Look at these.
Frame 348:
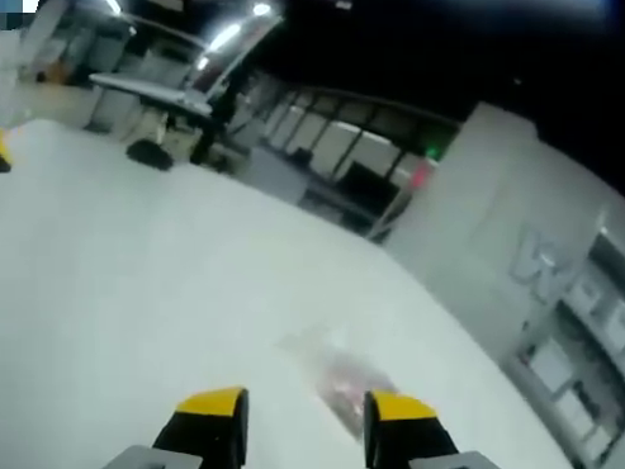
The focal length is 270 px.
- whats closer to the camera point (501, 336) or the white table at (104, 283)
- the white table at (104, 283)
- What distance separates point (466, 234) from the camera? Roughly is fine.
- 8 feet
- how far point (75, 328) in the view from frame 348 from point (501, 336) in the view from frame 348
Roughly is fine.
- 9 feet
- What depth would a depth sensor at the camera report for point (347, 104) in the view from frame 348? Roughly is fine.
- 14 feet
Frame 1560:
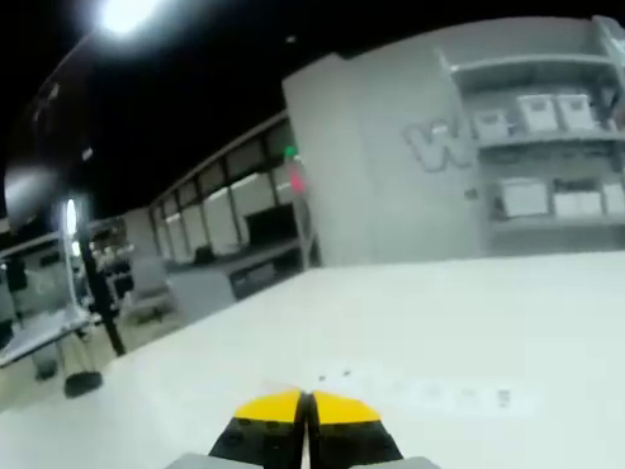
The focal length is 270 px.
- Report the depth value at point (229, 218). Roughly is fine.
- 14 feet
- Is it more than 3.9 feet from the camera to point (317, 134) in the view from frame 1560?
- yes
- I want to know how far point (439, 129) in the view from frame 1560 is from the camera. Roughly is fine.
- 7 feet
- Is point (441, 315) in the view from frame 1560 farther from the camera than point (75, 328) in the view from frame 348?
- yes
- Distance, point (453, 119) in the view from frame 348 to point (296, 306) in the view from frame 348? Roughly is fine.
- 12 feet
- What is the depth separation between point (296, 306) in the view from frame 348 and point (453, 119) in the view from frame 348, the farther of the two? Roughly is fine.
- 9 feet
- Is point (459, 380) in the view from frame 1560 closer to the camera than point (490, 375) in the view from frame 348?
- yes
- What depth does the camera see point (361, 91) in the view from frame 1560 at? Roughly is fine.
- 8 feet
